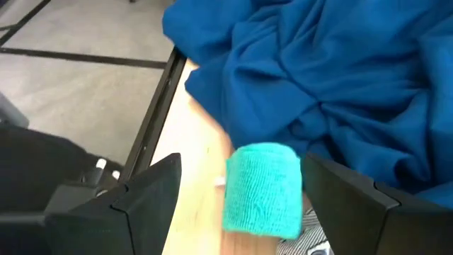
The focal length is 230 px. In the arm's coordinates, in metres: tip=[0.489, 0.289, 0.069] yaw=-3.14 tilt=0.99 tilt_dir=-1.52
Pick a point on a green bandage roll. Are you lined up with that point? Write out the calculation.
Green bandage roll: at (263, 188)
Going straight down, the gripper lands at: (248, 190)
Gap right in the picture ≈ 0.009 m
Gap up in the picture ≈ 0.001 m
Picture right, in the arm's axes = (cos(yaw), sin(yaw)) = (cos(-3.14), sin(-3.14)) = (-1.000, -0.002)
Picture up, in the arm's axes = (-sin(yaw), cos(yaw)) = (0.002, -1.000)
Move = gap right × picture right + gap up × picture up = 0.009 × (-1.000, -0.002) + 0.001 × (0.002, -1.000) = (-0.009, -0.001) m
New position = tip + move = (0.489, 0.289) + (-0.009, -0.001) = (0.480, 0.288) m
Distance to move = √((-0.009)² + (-0.001)²) = 0.009 m
Lined up (within 0.02 m)? 0.009 < 0.02, so yes
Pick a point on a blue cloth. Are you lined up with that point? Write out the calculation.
Blue cloth: at (333, 78)
Going straight down, the gripper lands at: (248, 190)
Gap right in the picture ≈ 0.076 m
Gap up in the picture ≈ 0.099 m
Picture right, in the arm's axes = (cos(yaw), sin(yaw)) = (cos(-3.14), sin(-3.14)) = (-1.000, -0.002)
Picture up, in the arm's axes = (-sin(yaw), cos(yaw)) = (0.002, -1.000)
Move = gap right × picture right + gap up × picture up = 0.076 × (-1.000, -0.002) + 0.099 × (0.002, -1.000) = (-0.076, -0.099) m
New position = tip + move = (0.489, 0.289) + (-0.076, -0.099) = (0.413, 0.190) m
Distance to move = √((-0.076)² + (-0.099)²) = 0.125 m
Lined up (within 0.02 m)? 0.125 ≥ 0.02, so no
